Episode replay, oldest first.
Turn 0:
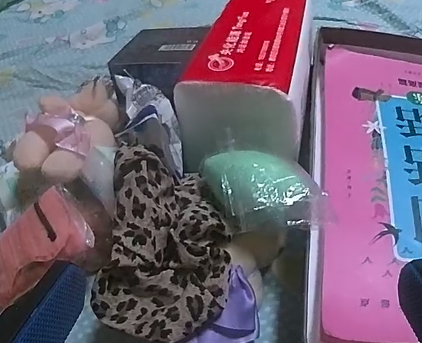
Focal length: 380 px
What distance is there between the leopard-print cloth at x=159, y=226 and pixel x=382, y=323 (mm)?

Roughly 132 mm.

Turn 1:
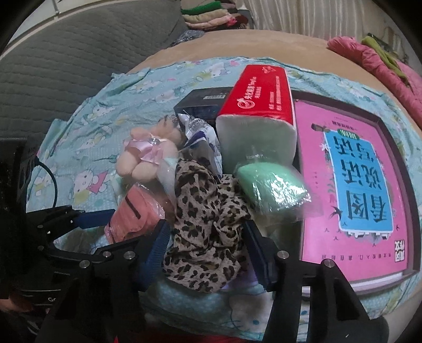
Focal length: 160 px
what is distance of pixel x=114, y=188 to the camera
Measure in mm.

Maybe 182 mm.

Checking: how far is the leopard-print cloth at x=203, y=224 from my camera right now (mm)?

Close to 102 mm.

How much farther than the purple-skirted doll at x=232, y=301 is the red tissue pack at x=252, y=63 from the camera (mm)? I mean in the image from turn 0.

The gap is 38 mm.

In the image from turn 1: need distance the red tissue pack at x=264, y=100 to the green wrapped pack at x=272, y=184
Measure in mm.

About 83 mm apart.

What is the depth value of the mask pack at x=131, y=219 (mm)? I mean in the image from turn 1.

About 135 mm from the camera.

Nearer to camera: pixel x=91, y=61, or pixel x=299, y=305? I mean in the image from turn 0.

Pixel x=299, y=305 is closest.

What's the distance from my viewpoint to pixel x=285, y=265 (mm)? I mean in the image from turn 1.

63 mm.

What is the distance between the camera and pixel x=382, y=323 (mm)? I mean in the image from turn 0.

Pixel x=382, y=323 sits about 184 mm away.

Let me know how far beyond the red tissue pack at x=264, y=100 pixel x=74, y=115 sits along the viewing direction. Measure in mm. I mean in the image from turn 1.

Roughly 268 mm.

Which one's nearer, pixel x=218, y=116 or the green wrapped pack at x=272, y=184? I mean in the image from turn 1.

Looks like the green wrapped pack at x=272, y=184.

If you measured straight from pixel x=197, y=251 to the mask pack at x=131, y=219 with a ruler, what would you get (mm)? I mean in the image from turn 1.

They're about 72 mm apart.

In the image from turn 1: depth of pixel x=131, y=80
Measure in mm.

Somewhere near 486 mm.

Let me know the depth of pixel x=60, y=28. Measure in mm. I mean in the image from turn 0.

Looks like 473 mm.

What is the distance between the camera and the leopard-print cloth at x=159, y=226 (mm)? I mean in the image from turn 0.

I'd estimate 178 mm.

